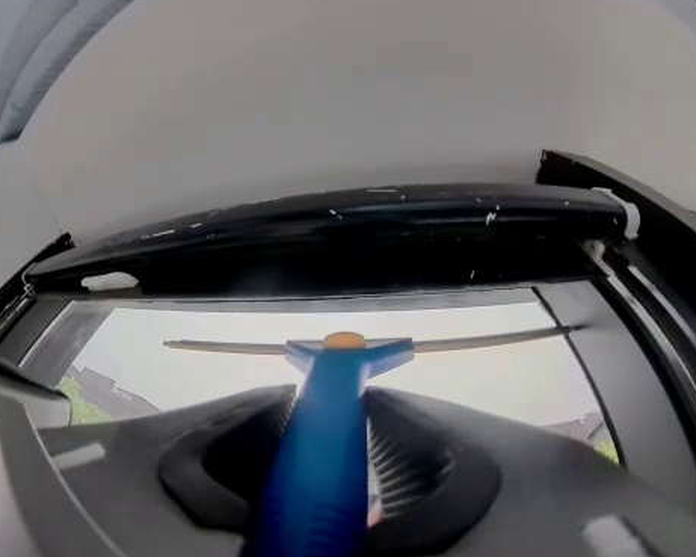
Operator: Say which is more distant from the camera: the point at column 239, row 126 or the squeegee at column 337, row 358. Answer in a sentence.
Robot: Out of the point at column 239, row 126 and the squeegee at column 337, row 358, the one further from the camera is the point at column 239, row 126.
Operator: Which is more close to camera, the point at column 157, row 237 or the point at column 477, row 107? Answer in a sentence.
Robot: In the comparison between the point at column 157, row 237 and the point at column 477, row 107, the closer to the camera is the point at column 157, row 237.
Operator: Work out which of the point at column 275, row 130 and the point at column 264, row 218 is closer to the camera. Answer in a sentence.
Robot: Out of the point at column 275, row 130 and the point at column 264, row 218, closest to the camera is the point at column 264, row 218.
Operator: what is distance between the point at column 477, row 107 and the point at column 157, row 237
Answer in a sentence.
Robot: The point at column 477, row 107 and the point at column 157, row 237 are 12.0 inches apart.
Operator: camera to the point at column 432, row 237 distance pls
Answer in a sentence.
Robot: The image puts the point at column 432, row 237 at a depth of 4.6 inches.
